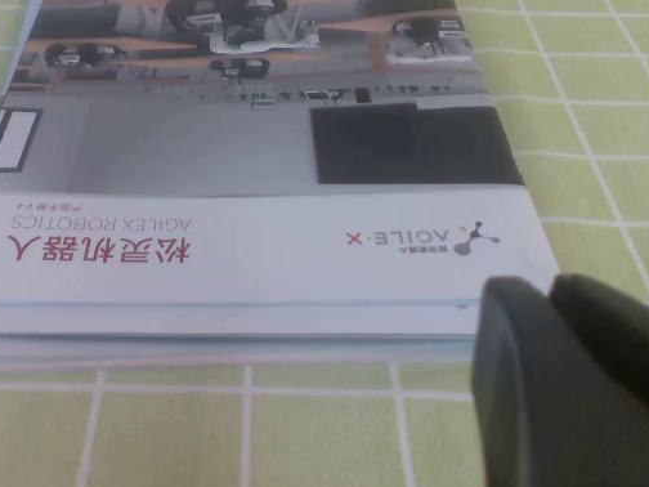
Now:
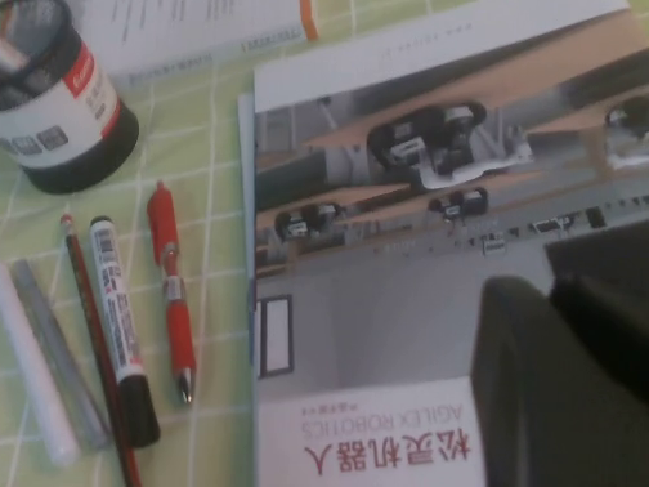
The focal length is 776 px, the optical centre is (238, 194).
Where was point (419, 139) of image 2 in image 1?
[217, 15]
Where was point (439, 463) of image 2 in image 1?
[153, 263]
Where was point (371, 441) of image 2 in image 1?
[86, 238]
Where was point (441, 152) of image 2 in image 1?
[235, 27]
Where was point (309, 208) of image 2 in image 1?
[88, 45]
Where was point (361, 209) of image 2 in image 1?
[141, 56]
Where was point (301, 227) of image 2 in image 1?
[74, 58]
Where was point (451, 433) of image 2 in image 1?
[173, 241]
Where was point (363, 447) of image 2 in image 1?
[76, 242]
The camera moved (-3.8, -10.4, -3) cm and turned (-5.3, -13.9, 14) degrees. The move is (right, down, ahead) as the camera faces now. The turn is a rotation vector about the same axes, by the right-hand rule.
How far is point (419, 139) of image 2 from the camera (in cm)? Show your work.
Same point in image 1: (217, 15)
Lens distortion: small
Without the rotation = (217, 15) rotated by (5.3, 13.9, -14) degrees = (354, -78)
Parallax in y = -78 - 139 = -217 px
Pixels from centre = -78 - 194 = -272 px
Depth = (focal length * move down - pixels from centre * move ahead) / parallax = (776 * (-10.4) - (-272) * (-3)) / (-217) = (-8070.4 - 816) / (-217) = -8886.4 / (-217) = 41.0 cm
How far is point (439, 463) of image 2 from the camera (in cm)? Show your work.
Same point in image 1: (153, 263)
Lens distortion: small
Without the rotation = (153, 263) rotated by (5.3, 13.9, -14) degrees = (351, 187)
Parallax in y = 187 - 463 = -276 px
Pixels from centre = 187 - 194 = -7 px
Depth = (focal length * move down - pixels from centre * move ahead) / parallax = (776 * (-10.4) - (-7) * (-3)) / (-276) = (-8070.4 - 21) / (-276) = -8091.4 / (-276) = 29.3 cm
